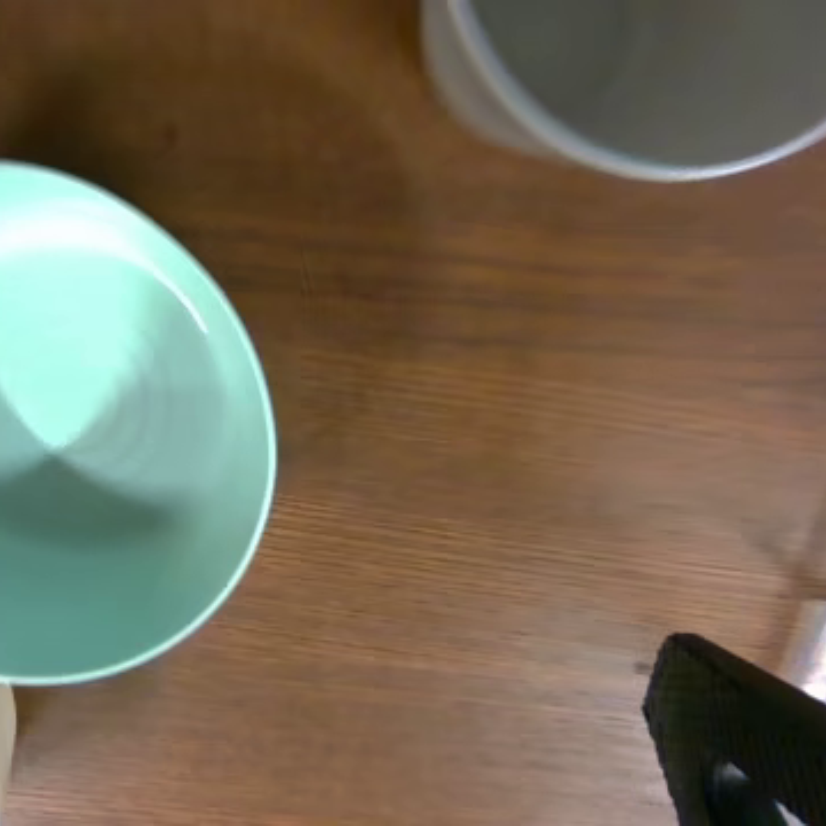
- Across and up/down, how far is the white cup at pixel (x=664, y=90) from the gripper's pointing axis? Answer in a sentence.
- The sideways and vertical offset from the gripper's axis to the white cup at pixel (x=664, y=90) is 8.2 centimetres to the right and 6.4 centimetres up.
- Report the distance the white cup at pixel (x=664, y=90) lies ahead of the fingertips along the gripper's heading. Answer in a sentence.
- The approach-axis offset between the TCP and the white cup at pixel (x=664, y=90) is 11.2 centimetres.
